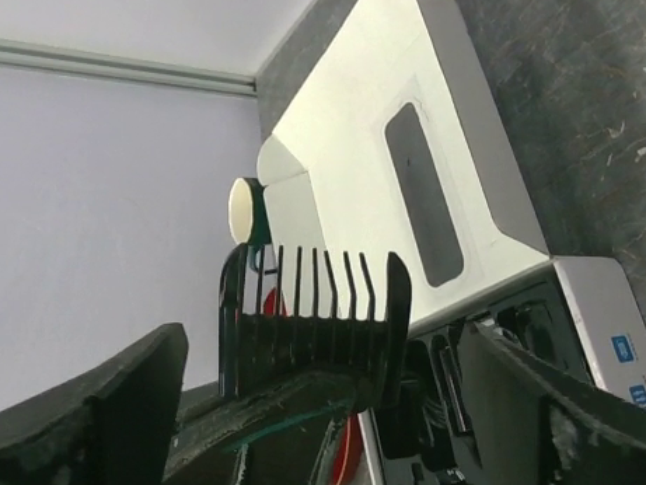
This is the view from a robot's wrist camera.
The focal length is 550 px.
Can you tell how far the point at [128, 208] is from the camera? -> 33.7 inches.
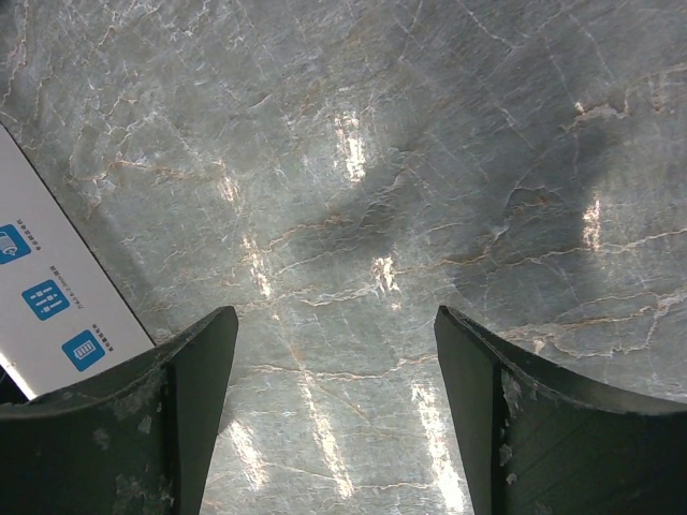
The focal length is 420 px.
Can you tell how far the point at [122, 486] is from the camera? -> 2.8 inches.
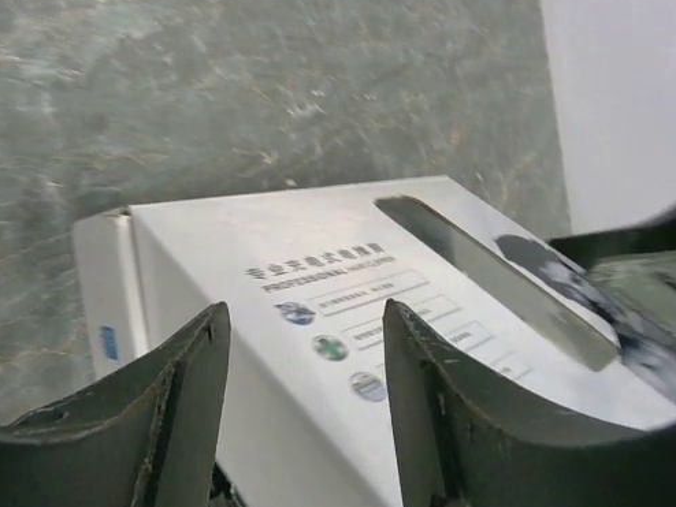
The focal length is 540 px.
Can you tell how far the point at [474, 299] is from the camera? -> 10.3 inches.
